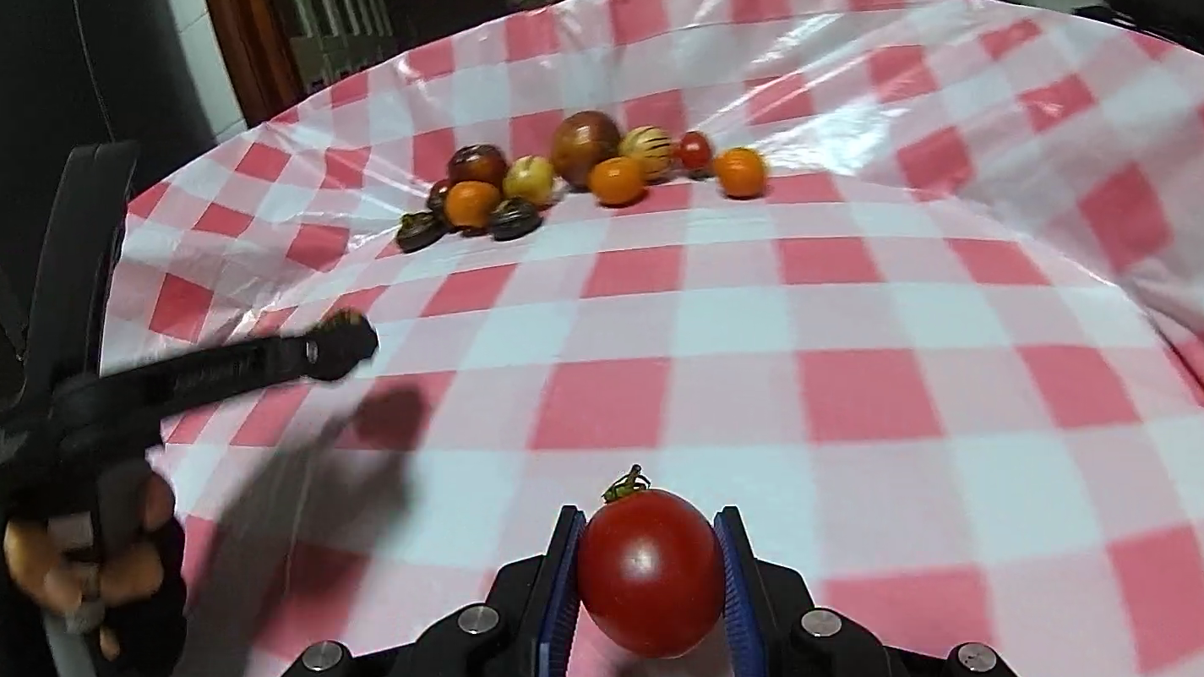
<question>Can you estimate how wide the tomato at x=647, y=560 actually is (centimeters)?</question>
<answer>Around 3.2 centimeters</answer>
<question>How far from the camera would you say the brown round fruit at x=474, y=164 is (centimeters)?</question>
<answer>Around 39.9 centimeters</answer>
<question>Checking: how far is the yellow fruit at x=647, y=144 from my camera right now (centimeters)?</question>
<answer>Around 38.5 centimeters</answer>
